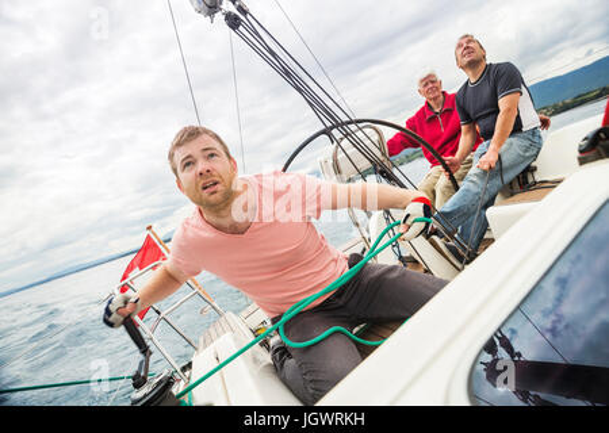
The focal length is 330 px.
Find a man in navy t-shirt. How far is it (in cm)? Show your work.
Pixel: (500, 135)
Opposite edges: (470, 257), (500, 65)
Span in pixels = sqrt((500 - 470)**2 + (257 - 65)**2) = 194 px
Actual span ~ 100.7 cm
Depth = focal length * actual span / span in pixels = 330 * 100.7 / 194 = 171.3 cm
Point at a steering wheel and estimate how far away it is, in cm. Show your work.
Pixel: (379, 123)
Opposite edges: (305, 140), (445, 161)
Span in pixels = sqrt((445 - 305)**2 + (161 - 140)**2) = 142 px
Actual span ~ 64.8 cm
Depth = focal length * actual span / span in pixels = 330 * 64.8 / 142 = 150.6 cm
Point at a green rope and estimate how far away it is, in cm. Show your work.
Pixel: (303, 305)
Opposite edges: (176, 397), (431, 221)
Span in pixels = sqrt((431 - 176)**2 + (397 - 221)**2) = 310 px
Actual span ~ 82.8 cm
Depth = focal length * actual span / span in pixels = 330 * 82.8 / 310 = 88.1 cm
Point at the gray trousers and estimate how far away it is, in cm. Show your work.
Pixel: (347, 314)
Opposite edges: (282, 379), (418, 272)
Span in pixels = sqrt((418 - 282)**2 + (379 - 272)**2) = 173 px
Actual span ~ 56.8 cm
Depth = focal length * actual span / span in pixels = 330 * 56.8 / 173 = 108.3 cm
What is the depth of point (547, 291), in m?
0.61
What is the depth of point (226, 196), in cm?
106.2
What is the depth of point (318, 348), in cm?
97.6
